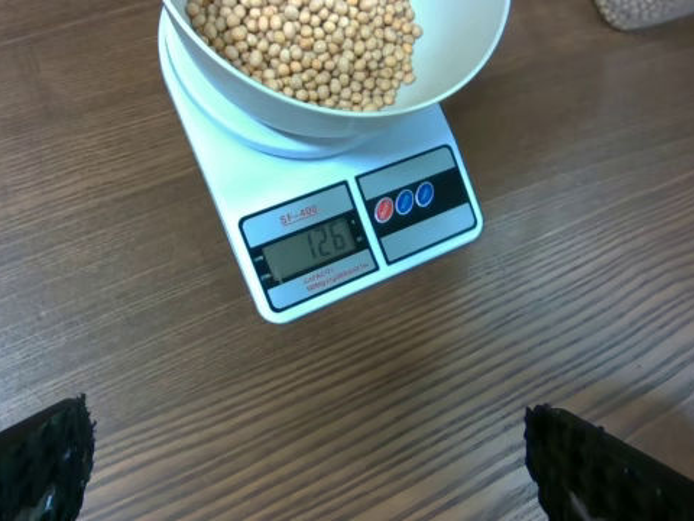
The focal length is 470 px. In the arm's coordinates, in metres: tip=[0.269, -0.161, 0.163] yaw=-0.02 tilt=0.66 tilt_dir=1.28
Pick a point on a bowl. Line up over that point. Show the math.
Bowl: at (461, 23)
Spot straight below the gripper: (255, 376)
Error right in the picture ≈ 0.093 m
Error up in the picture ≈ 0.180 m
Picture right, in the arm's axes = (cos(yaw), sin(yaw)) = (cos(-0.02), sin(-0.02)) = (1.000, -0.020)
Picture up, in the arm's axes = (-sin(yaw), cos(yaw)) = (0.020, 1.000)
Move = error right × picture right + error up × picture up = 0.093 × (1.000, -0.020) + 0.180 × (0.020, 1.000) = (0.097, 0.178) m
New position = tip + move = (0.269, -0.161) + (0.097, 0.178) = (0.366, 0.017) m
Distance to move = √(0.097² + 0.178²) = 0.203 m
Lined up already (within 0.02 m)? 0.203 ≥ 0.02, so no
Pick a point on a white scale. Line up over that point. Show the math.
White scale: at (343, 210)
Spot straight below the gripper: (255, 376)
Error right in the picture ≈ 0.045 m
Error up in the picture ≈ 0.093 m
Picture right, in the arm's axes = (cos(yaw), sin(yaw)) = (cos(-0.02), sin(-0.02)) = (1.000, -0.020)
Picture up, in the arm's axes = (-sin(yaw), cos(yaw)) = (0.020, 1.000)
Move = error right × picture right + error up × picture up = 0.045 × (1.000, -0.020) + 0.093 × (0.020, 1.000) = (0.047, 0.092) m
New position = tip + move = (0.269, -0.161) + (0.047, 0.092) = (0.316, -0.069) m
Distance to move = √(0.047² + 0.092²) = 0.103 m
Lined up already (within 0.02 m)? 0.103 ≥ 0.02, so no
